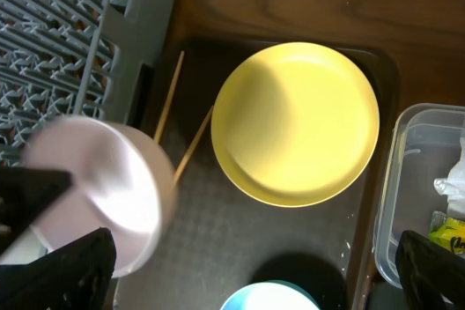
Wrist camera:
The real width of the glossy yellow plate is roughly 189 millimeters.
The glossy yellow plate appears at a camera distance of 335 millimeters.
